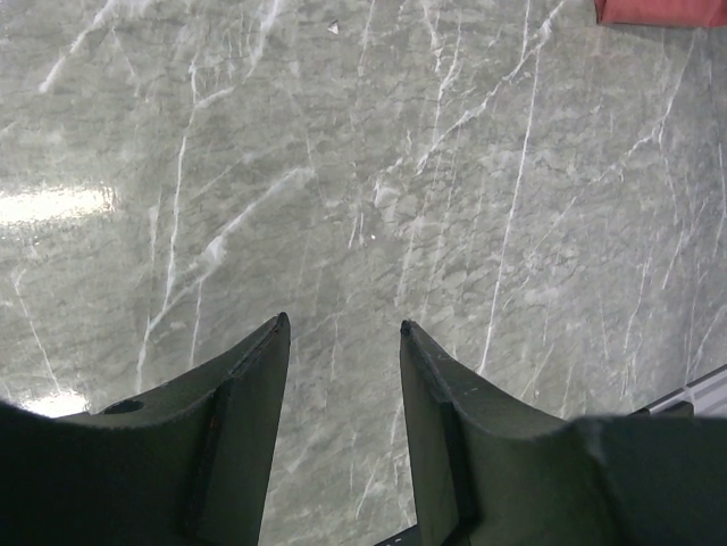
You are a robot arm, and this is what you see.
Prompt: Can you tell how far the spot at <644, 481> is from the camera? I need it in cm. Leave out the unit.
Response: 3

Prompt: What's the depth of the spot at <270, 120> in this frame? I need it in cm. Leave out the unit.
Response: 31

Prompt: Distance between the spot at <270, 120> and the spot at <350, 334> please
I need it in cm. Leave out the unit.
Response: 17

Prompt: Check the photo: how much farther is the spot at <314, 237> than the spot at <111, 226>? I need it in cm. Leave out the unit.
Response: 6

